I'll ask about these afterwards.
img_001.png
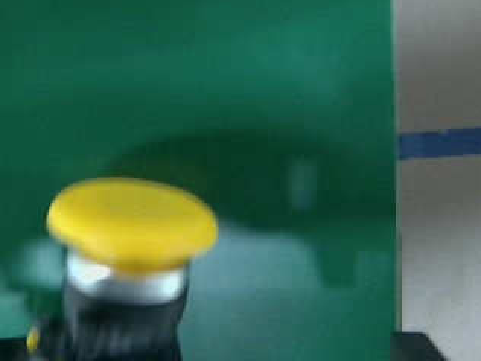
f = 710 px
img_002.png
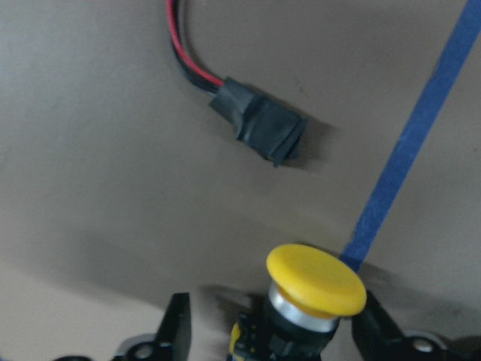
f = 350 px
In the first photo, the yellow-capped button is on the left.
